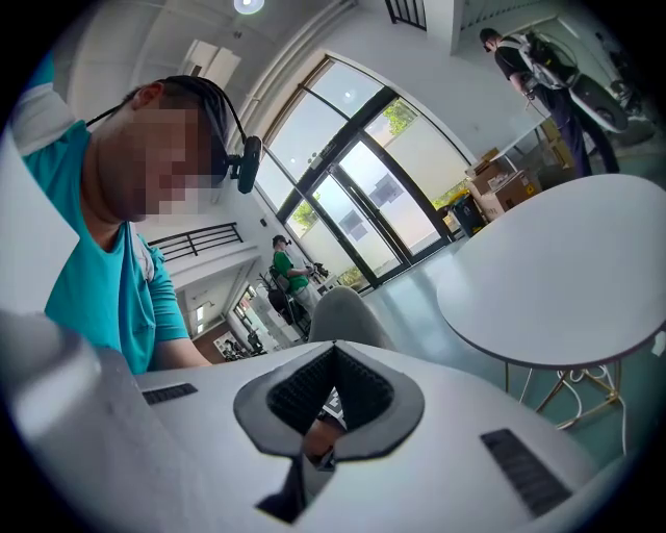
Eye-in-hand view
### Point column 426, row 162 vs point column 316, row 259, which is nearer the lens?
point column 426, row 162

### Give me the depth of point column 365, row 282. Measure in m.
3.22 m

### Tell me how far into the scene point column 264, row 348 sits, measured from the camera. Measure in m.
5.36 m

